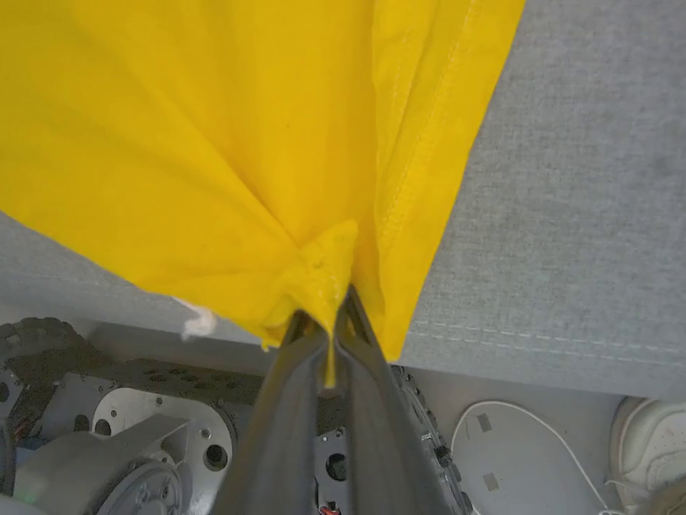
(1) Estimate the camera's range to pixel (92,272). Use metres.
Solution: 0.153
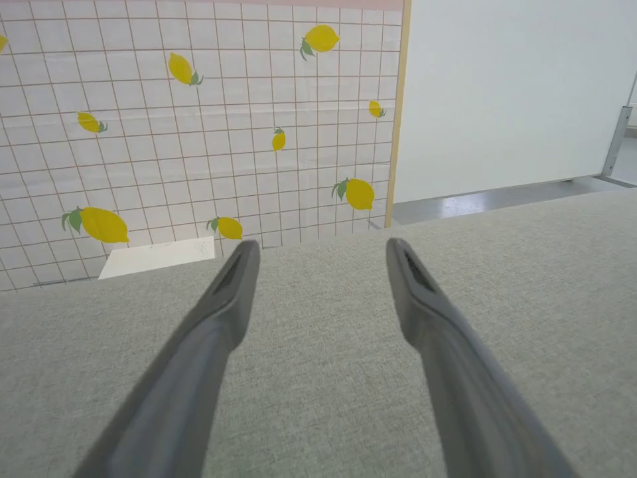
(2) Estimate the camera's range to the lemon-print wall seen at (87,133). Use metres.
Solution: 0.584
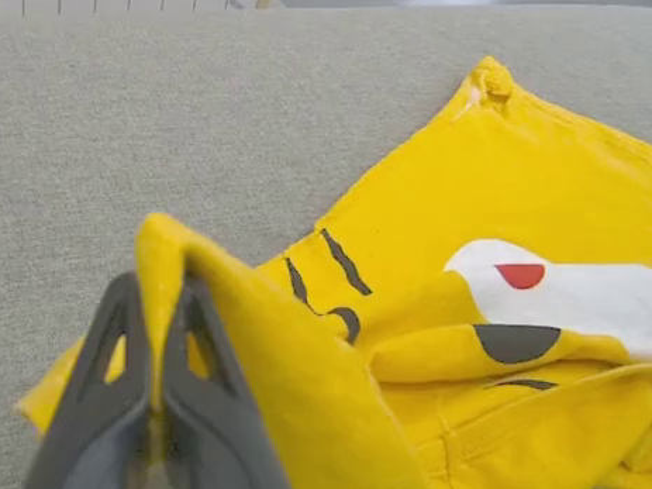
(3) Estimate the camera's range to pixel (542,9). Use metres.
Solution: 0.605
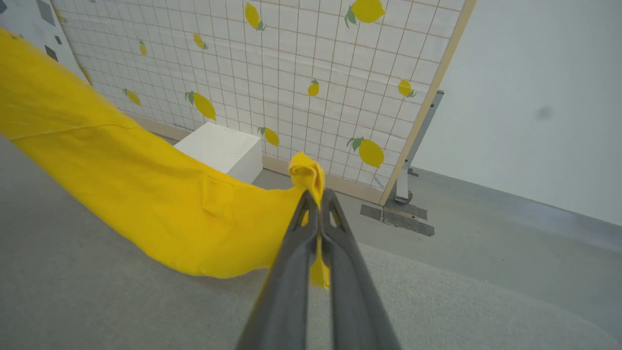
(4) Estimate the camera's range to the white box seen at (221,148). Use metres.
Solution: 0.777
